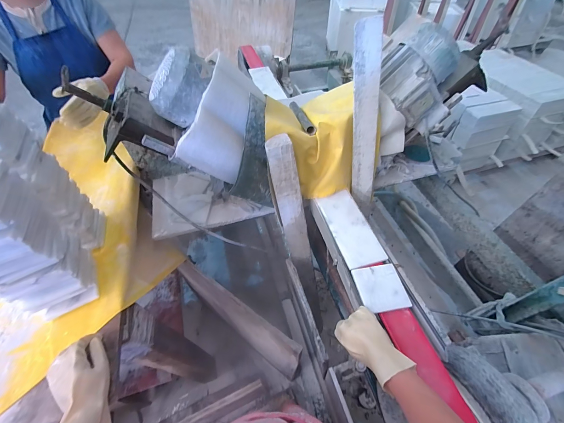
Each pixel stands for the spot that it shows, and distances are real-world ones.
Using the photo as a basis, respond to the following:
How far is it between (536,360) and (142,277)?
3.641 feet

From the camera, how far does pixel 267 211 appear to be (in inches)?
31.52

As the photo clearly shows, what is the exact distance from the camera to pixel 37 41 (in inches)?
32.43

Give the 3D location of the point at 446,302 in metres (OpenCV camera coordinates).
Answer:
(0.853, 0.471, 1.334)

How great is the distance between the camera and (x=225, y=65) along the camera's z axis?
586 mm

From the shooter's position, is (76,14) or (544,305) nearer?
(544,305)

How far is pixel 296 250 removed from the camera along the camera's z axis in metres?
0.826

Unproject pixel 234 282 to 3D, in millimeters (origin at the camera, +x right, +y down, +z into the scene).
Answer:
(-266, 401, 1445)

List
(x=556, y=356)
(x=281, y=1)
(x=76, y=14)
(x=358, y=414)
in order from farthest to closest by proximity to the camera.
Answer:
(x=281, y=1) → (x=358, y=414) → (x=76, y=14) → (x=556, y=356)

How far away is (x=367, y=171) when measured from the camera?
2.474 feet

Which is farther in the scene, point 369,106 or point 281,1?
point 281,1

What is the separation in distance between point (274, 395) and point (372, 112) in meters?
1.147

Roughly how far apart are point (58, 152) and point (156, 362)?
757 millimetres

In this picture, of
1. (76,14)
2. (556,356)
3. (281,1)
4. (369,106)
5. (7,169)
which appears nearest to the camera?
(7,169)

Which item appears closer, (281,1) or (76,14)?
(76,14)

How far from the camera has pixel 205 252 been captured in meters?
1.525

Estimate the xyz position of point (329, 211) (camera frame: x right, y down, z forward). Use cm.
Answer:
(12.9, -0.1, 70.2)

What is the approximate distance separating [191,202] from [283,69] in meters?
1.197

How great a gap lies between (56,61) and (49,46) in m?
0.043

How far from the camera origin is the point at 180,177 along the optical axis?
897 millimetres

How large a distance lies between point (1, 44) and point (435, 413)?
144.8cm

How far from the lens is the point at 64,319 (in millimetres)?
533

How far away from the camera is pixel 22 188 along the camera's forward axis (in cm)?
40.9
